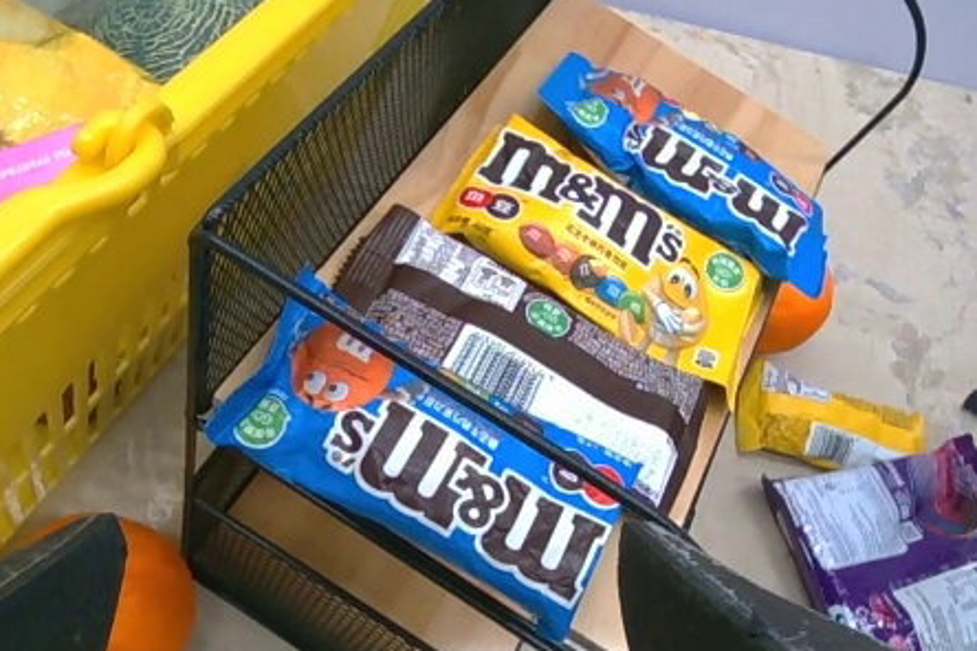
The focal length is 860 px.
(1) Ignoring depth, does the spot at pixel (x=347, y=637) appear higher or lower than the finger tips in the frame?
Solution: In the frame, the spot at pixel (x=347, y=637) appears lower than the finger tips.
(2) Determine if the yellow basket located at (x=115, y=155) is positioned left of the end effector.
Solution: Yes
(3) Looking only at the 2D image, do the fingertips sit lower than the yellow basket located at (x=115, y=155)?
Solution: Yes.
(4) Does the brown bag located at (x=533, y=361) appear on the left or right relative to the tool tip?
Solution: Hmm, right.
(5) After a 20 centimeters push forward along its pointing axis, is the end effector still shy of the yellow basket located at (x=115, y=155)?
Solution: No
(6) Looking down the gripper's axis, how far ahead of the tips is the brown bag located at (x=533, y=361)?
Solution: Approx. 11.5 centimeters.
